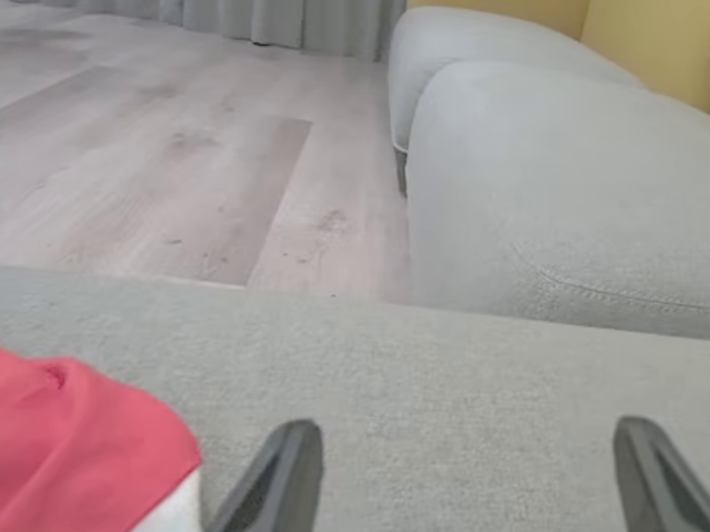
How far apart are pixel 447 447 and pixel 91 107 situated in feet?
6.714

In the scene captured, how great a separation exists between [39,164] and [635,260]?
138.7cm

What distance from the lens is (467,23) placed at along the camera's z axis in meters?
2.078

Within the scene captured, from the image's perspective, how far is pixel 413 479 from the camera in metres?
0.244

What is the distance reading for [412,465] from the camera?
0.252 metres

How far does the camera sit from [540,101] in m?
1.097

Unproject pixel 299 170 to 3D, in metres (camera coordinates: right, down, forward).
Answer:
(-0.127, -0.222, 1.881)

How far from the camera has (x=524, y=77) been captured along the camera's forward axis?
4.274 feet

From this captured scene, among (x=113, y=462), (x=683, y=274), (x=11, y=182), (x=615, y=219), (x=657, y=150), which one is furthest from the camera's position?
(x=11, y=182)

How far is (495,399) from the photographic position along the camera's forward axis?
0.979 ft

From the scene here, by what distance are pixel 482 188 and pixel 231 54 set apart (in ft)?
8.505

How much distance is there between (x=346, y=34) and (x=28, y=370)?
11.489 feet

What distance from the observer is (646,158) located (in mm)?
839

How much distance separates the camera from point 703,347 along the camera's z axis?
387mm

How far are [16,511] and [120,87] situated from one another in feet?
7.613

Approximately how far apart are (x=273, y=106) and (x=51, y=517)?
233.6 cm

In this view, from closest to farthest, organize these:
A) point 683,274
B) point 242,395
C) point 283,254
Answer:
point 242,395
point 683,274
point 283,254

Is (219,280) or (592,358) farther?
(219,280)

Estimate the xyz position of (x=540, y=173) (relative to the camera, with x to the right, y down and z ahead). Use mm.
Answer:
(187, -93, 758)

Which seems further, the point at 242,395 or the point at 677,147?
the point at 677,147

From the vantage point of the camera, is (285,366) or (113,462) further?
(285,366)

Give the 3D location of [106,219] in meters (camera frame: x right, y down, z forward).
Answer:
(-0.437, -0.077, 1.432)

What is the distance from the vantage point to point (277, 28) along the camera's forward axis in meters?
3.584
